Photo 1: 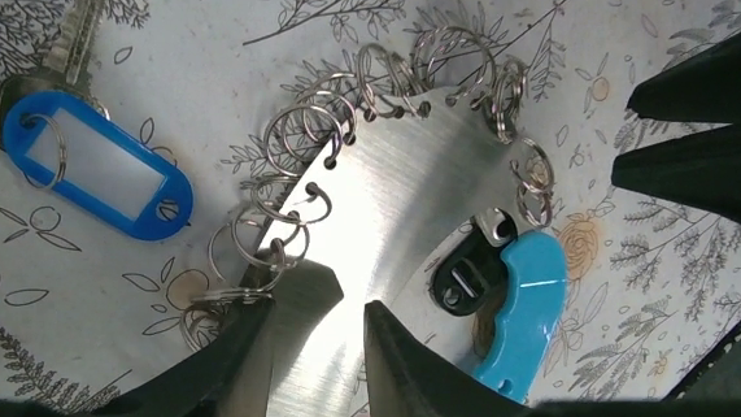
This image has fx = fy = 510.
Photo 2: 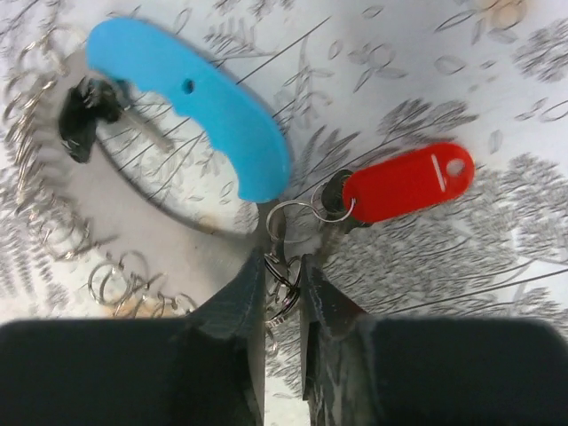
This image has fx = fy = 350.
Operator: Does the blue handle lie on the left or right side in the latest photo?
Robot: left
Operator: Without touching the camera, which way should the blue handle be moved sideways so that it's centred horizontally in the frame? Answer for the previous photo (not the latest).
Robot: left
